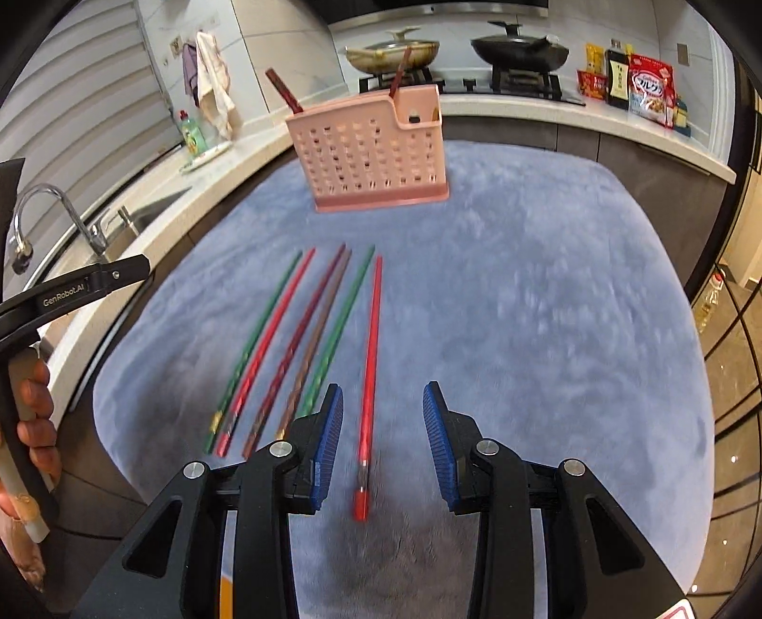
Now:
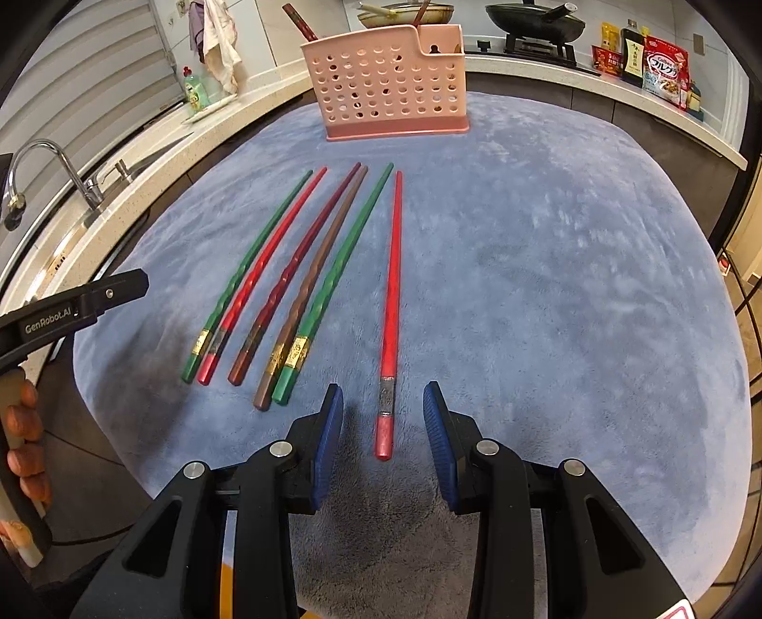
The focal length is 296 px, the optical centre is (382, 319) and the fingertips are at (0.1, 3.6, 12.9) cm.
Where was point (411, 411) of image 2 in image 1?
[382, 486]
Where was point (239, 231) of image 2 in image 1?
[240, 313]
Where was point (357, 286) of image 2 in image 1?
[341, 381]
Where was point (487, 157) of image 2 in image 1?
[463, 233]
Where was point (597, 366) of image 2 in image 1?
[540, 448]
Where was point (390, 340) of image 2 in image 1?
[366, 429]
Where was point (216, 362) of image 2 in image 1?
[230, 440]
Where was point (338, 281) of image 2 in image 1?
[325, 377]
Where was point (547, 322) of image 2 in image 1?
[497, 412]
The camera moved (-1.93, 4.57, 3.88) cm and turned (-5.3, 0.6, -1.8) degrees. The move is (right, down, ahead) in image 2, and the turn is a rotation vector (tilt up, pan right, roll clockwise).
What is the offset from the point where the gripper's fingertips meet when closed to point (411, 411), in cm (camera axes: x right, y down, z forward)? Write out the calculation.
Match in image 1: (382, 486)
Lens distortion: too large to triangulate
Depth by eye ≈ 13.6 cm
Right of the camera = (x − centre x) × depth / focal length = (411 − 382) × 13.6 / 296 = 1.3 cm
Down from the camera = (y − centre y) × depth / focal length = (411 − 319) × 13.6 / 296 = 4.2 cm
Offset = (right, down, depth) − fingertips = (1.3, 4.2, 13.6) − (0.1, 3.6, 12.9) = (1.2, 0.6, 0.7) cm
Is that point where the fingertips would close? yes
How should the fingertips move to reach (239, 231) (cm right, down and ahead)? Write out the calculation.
Match in image 1: (240, 313)
Lens distortion: too large to triangulate
Depth by eye ≈ 24.3 cm
Right of the camera ≈ -13.3 cm
Down from the camera ≈ -8.3 cm
Offset = (right, down, depth) − fingertips = (-13.3, -8.3, 24.3) − (0.1, 3.6, 12.9) = (-13.4, -11.9, 11.4) cm
Is that point where the fingertips would close? no
